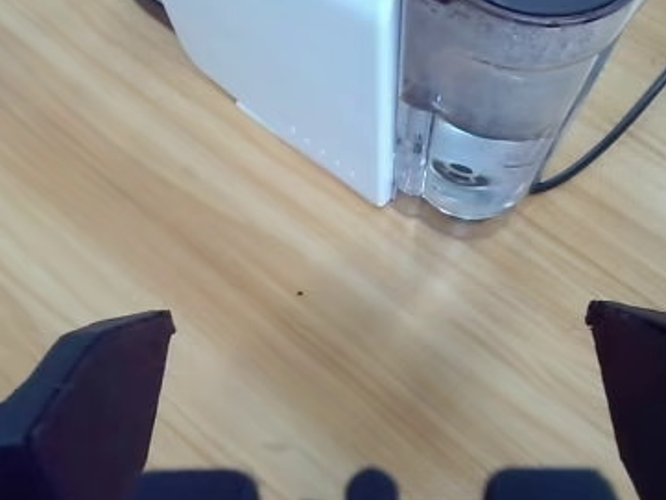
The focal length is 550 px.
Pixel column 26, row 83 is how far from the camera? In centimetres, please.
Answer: It's roughly 41 cm from the lens.
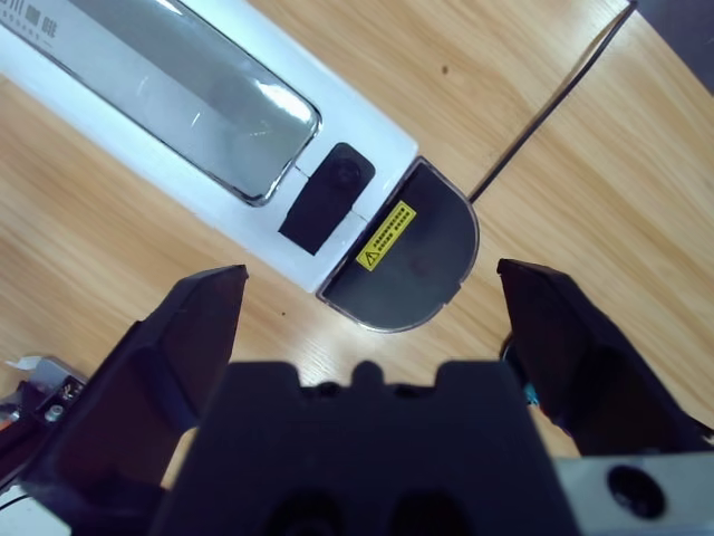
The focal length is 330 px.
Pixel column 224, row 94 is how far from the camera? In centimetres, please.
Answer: It's roughly 13 cm from the lens.
